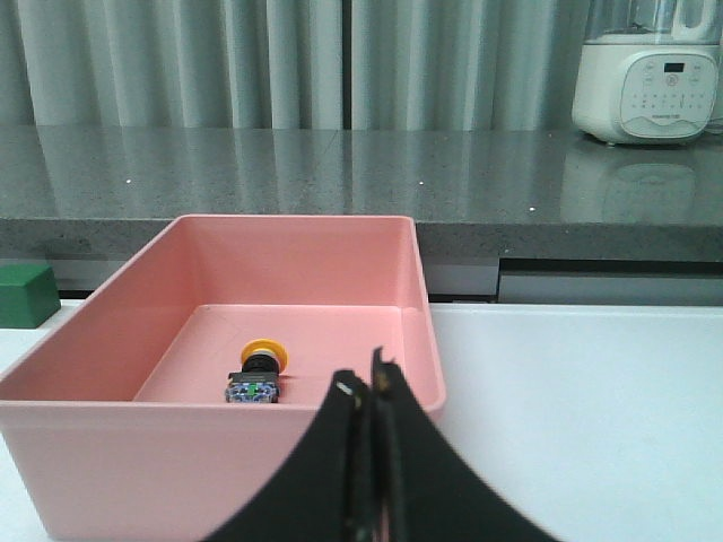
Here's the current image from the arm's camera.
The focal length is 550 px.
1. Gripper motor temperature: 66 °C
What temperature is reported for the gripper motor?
The gripper motor temperature is reported as 66 °C.
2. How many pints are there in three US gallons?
There are 24 US pints in three US gallons.
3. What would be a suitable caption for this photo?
A dark robot gripper in front of an open pink bin on a white table.
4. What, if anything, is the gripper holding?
The gripper doesn't appear to be holding anything.
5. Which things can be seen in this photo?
There is an open pink bin with a small yellow-and-black object in it, a green block, a white appliance, a stone-like ledge, a pale curtain, a white tabletop and dark gripper fingers.
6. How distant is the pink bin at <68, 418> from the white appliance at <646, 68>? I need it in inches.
36.2
